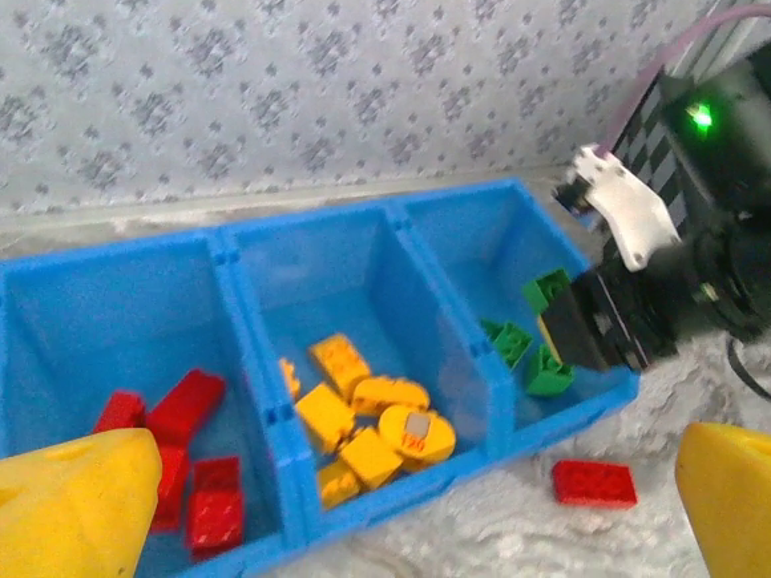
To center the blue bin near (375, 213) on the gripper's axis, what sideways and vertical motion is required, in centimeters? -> 3.5 to the left, 9.3 down
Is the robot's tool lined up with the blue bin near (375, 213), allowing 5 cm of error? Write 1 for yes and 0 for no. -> 0
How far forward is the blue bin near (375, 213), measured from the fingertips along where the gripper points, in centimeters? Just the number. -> 37.2
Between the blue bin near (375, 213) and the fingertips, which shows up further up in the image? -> the blue bin near (375, 213)
